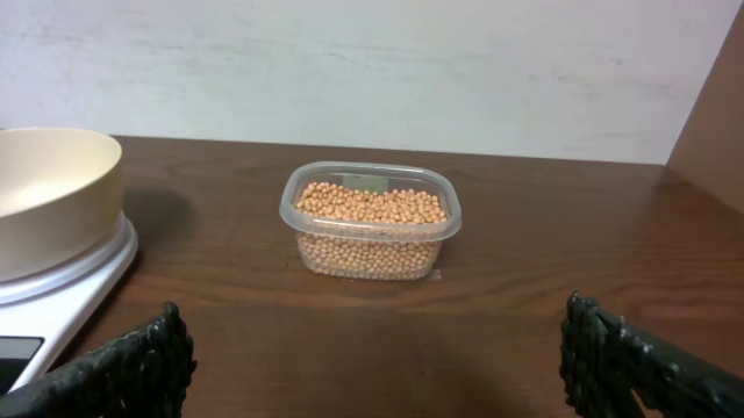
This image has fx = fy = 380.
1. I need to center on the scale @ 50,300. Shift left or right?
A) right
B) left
B
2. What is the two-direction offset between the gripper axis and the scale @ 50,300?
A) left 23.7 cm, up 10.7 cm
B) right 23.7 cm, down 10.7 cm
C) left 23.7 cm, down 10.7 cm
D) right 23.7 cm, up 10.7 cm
C
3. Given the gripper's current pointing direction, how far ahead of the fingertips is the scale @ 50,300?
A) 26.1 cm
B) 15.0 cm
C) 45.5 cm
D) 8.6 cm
B
